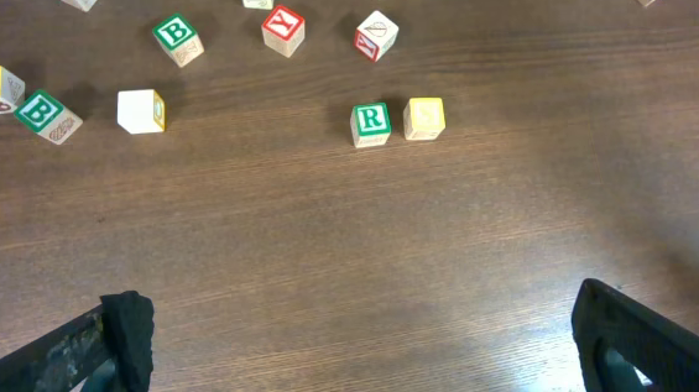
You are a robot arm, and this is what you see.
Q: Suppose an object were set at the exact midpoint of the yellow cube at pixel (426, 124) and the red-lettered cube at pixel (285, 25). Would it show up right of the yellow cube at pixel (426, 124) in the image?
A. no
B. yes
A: A. no
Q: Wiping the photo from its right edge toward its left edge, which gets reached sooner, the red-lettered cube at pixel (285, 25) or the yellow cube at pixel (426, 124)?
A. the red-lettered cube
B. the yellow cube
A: B. the yellow cube
